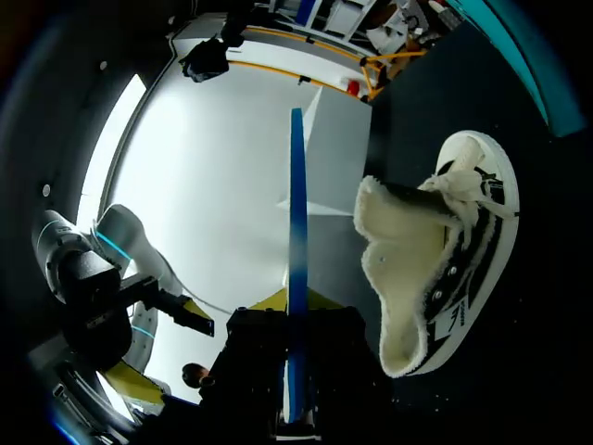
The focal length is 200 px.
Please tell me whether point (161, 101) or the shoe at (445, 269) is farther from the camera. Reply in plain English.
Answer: That's point (161, 101).
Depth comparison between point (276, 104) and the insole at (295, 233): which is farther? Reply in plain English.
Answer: Point (276, 104), I'd say.
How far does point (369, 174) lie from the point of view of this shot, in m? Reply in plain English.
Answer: I'd say 0.391 m.
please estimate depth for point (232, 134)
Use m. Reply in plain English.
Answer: 1.550 m.
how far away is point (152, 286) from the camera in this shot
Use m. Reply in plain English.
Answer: Close to 0.162 m.
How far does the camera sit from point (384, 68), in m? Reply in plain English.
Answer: It's roughly 1.545 m from the lens.
